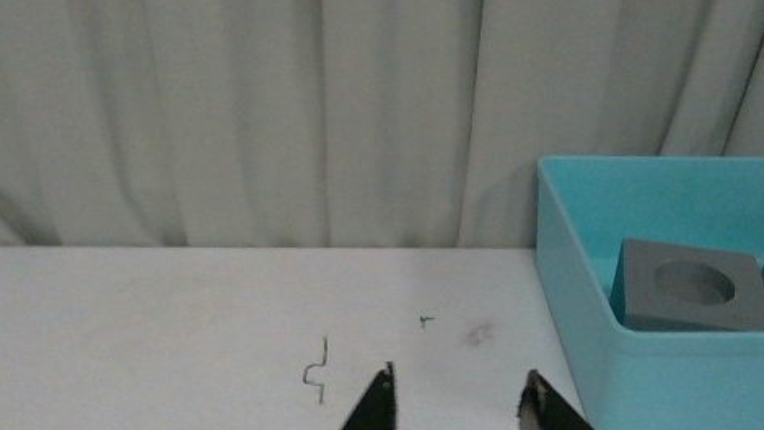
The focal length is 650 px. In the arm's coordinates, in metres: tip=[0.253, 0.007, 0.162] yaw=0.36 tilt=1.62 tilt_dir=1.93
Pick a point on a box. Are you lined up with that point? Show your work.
Box: pixel (730, 385)
Where the gripper would land, going straight down: below the picture
Offset right in the picture ≈ 0.196 m
Offset up in the picture ≈ 0.211 m
Picture right, in the arm's axes = (cos(yaw), sin(yaw)) = (cos(0.36), sin(0.36)) = (0.936, 0.352)
Picture up, in the arm's axes = (-sin(yaw), cos(yaw)) = (-0.352, 0.936)
Move = offset right × picture right + offset up × picture up = 0.196 × (0.936, 0.352) + 0.211 × (-0.352, 0.936) = (0.109, 0.266) m
Goal = tip + move = (0.253, 0.007) + (0.109, 0.266) = (0.362, 0.273) m
Distance to move = √(0.109² + 0.266²) = 0.287 m
Lined up (within 0.02 m)? 0.287 ≥ 0.02, so no
